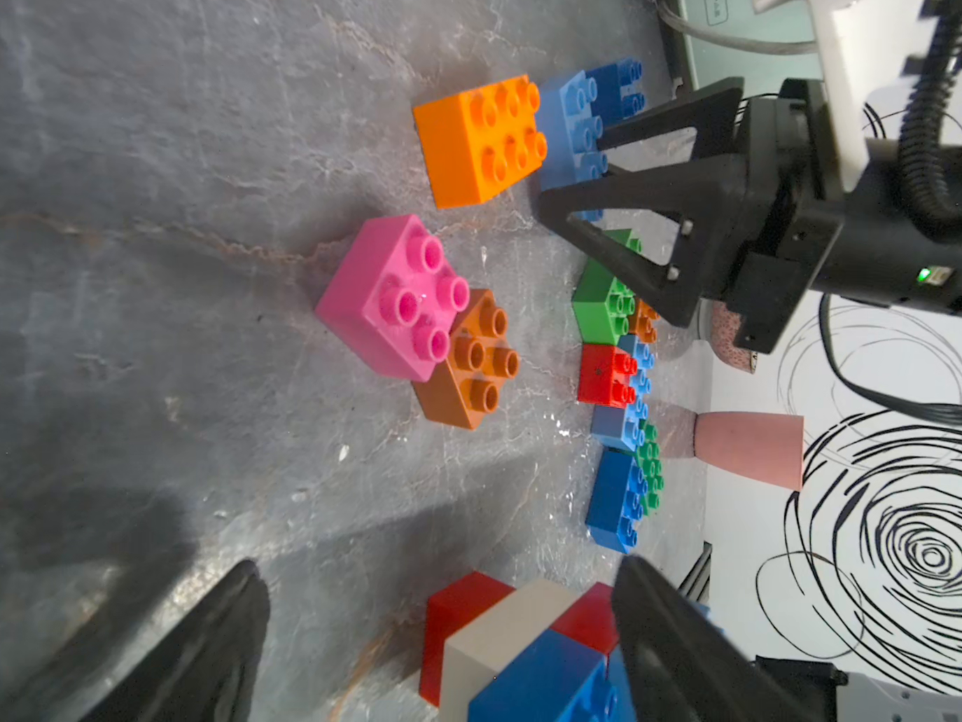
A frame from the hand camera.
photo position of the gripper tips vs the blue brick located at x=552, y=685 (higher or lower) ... higher
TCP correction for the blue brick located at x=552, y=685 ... 0.031 metres to the right / 0.052 metres down
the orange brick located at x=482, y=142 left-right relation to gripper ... right
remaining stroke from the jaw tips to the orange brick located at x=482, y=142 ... 0.094 metres
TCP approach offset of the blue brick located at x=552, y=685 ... 0.007 metres
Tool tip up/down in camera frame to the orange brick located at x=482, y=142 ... up
